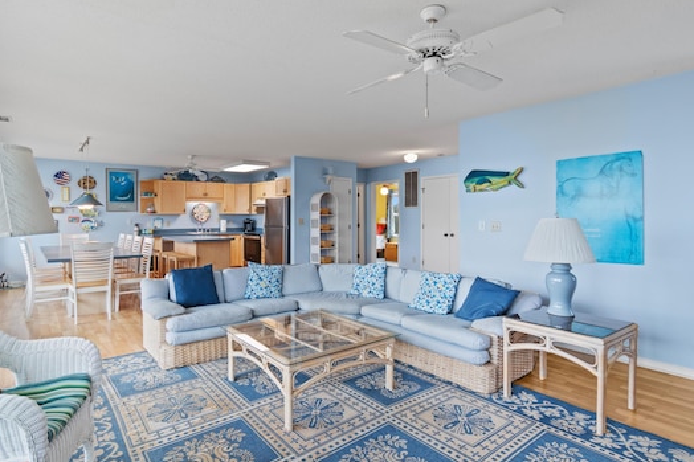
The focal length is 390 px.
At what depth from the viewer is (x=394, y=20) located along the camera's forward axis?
235cm

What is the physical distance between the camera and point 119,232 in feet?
26.7

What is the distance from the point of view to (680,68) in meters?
3.28

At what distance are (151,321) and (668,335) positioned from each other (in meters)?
4.53

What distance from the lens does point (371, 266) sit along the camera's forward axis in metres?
4.43

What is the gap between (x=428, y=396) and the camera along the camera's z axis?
9.53ft

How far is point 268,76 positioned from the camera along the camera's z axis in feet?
10.5

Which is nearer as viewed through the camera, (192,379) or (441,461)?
(441,461)

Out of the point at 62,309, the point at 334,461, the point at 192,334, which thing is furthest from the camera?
the point at 62,309

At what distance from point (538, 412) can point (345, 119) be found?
11.4ft

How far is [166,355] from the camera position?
322 cm

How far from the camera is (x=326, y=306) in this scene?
13.1 feet

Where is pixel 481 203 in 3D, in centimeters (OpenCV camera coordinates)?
(160, -34, 473)

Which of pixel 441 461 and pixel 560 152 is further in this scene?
pixel 560 152

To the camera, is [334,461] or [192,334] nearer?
[334,461]

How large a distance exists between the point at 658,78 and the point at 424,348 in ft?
10.1

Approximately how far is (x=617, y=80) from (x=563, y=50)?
104 cm

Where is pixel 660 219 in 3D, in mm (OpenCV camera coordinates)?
(2688, -105, 3509)

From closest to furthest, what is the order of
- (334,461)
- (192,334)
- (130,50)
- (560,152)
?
(334,461) → (130,50) → (192,334) → (560,152)

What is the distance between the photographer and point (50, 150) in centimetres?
647

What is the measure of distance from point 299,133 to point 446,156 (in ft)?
11.8

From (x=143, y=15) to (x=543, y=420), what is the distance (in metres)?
3.54

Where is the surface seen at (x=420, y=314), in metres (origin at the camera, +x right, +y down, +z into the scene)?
(0.66, 0.77, 3.61)
